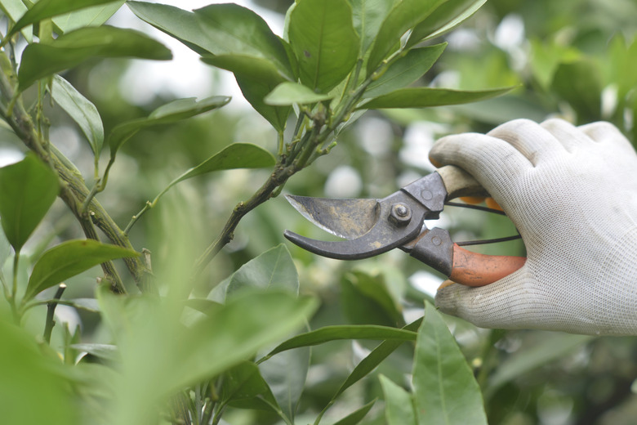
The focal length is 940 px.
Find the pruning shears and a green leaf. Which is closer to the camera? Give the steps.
Pruning shears: pixel (403, 227), depth ≈ 56.0 cm
Green leaf: pixel (430, 97), depth ≈ 48.2 cm
Depths: 48.2 < 56.0
Closer: green leaf
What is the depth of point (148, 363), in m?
0.366
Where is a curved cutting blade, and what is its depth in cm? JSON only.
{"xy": [371, 237], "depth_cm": 55.1}
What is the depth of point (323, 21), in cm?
46.3
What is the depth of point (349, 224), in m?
0.562
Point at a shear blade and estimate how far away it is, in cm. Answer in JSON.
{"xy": [338, 214], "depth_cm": 56.3}
